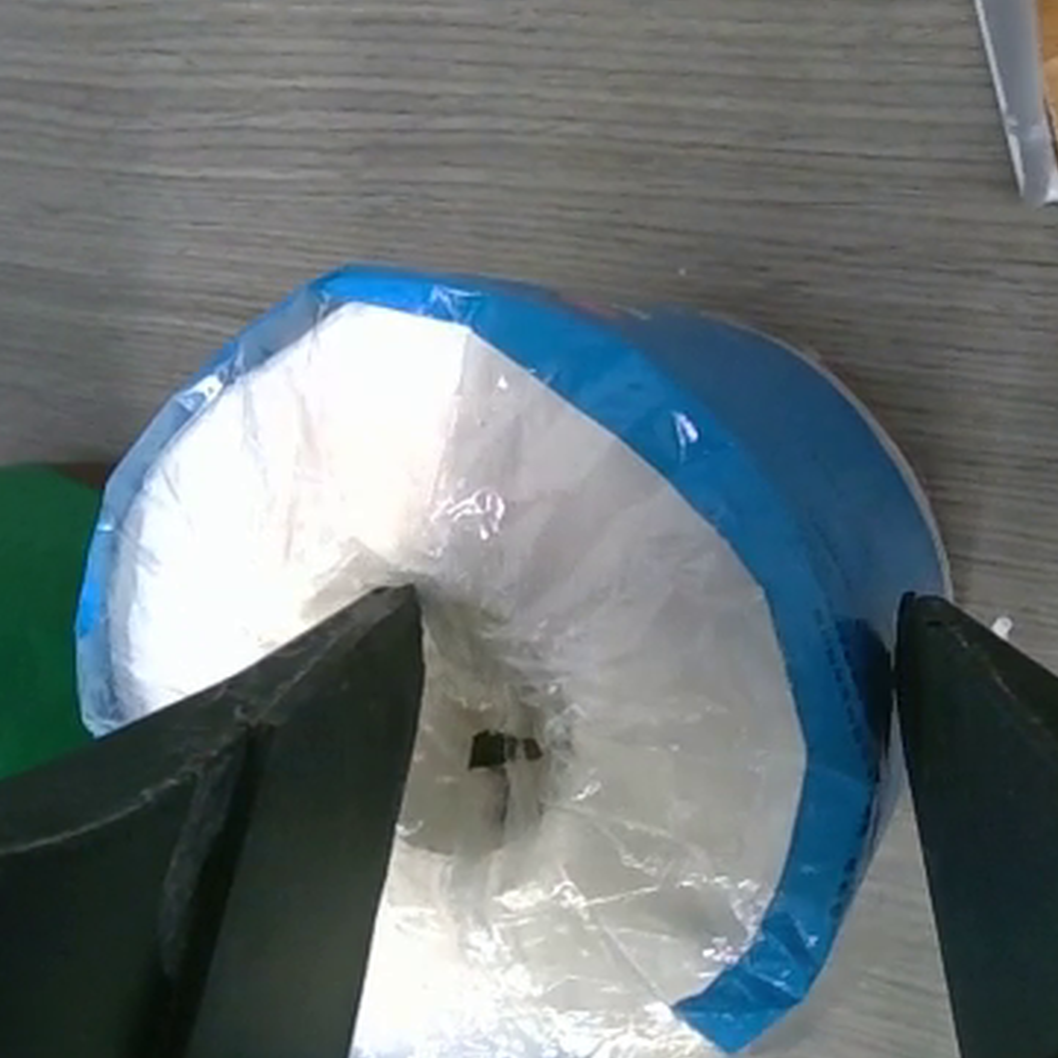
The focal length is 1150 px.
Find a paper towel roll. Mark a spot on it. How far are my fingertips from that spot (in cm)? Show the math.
Where the fingertips would meet: pixel (650, 626), depth ≈ 14.9 cm
Paper towel roll: pixel (657, 534), depth ≈ 13.3 cm
Ahead = object depth - fingertip depth = 13.3 - 14.9 = -1.6 cm
Right of the fingertips ≈ 0.1 cm
Down from the fingertips ≈ -1.3 cm
Distance = sqrt(ahead^2 + right^2 + down^2) = sqrt((-1.6)^2 + 0.1^2 + (-1.3)^2) = 2.1 cm
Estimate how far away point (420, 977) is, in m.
0.147
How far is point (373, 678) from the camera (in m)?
0.127
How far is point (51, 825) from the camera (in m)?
0.072
